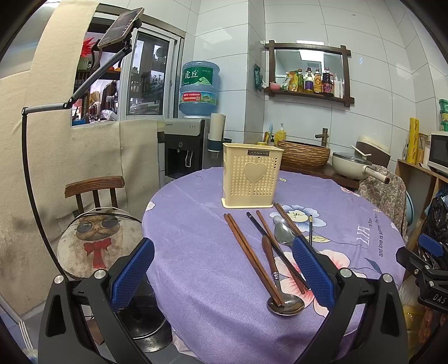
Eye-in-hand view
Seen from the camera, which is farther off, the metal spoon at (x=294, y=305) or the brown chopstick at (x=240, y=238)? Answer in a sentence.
Of the metal spoon at (x=294, y=305) and the brown chopstick at (x=240, y=238), the camera is farther from the brown chopstick.
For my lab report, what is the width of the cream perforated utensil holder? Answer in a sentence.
In reality, the cream perforated utensil holder is 13.4 centimeters wide.
